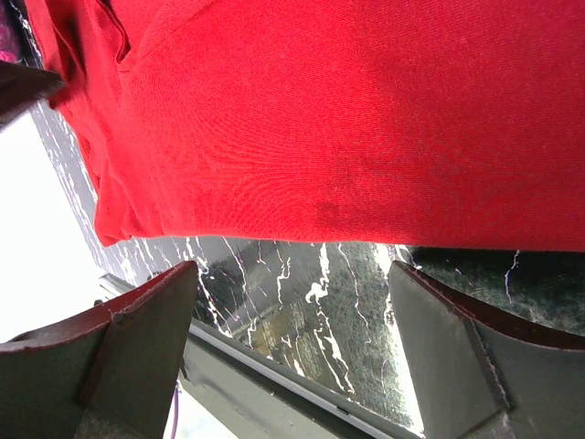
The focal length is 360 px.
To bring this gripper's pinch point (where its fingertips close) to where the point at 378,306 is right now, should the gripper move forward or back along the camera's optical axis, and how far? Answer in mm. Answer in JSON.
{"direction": "forward", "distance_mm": 26}

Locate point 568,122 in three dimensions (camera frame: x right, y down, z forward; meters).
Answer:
(0.071, -0.027, 0.093)

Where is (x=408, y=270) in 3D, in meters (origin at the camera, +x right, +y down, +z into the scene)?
(0.041, 0.017, 0.131)

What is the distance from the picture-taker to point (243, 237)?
228 millimetres

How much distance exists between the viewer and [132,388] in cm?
9.1

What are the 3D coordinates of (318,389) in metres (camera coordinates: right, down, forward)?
(0.016, 0.120, 0.258)

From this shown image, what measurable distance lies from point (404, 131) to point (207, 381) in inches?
15.97

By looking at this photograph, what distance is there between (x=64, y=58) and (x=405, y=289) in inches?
15.46

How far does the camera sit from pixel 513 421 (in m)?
0.07

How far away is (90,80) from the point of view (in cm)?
33.6

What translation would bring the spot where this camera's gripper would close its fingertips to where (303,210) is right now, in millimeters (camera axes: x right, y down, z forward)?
(5, -26, 30)

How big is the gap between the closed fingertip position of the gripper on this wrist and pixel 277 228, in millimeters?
52

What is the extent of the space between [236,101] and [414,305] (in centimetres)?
13.5

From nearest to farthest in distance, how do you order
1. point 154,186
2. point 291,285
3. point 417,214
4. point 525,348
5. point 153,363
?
point 525,348 → point 153,363 → point 417,214 → point 291,285 → point 154,186

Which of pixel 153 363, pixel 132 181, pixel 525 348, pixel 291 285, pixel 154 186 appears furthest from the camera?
pixel 132 181

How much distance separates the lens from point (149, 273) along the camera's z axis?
1.489ft

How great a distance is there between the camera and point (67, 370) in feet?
0.21

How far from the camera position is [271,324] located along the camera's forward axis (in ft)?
0.86

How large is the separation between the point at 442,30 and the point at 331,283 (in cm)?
12.9

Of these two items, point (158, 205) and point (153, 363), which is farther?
point (158, 205)

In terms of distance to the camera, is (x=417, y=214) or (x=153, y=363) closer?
(x=153, y=363)

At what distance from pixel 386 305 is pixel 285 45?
0.13m

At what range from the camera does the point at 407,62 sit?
11.8cm

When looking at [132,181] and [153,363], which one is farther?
[132,181]

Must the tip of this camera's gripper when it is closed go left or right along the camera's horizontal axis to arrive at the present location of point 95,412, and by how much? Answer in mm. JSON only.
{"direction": "left", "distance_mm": 40}

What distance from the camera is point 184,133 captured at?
24.0 centimetres

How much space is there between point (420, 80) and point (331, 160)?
2.03 inches
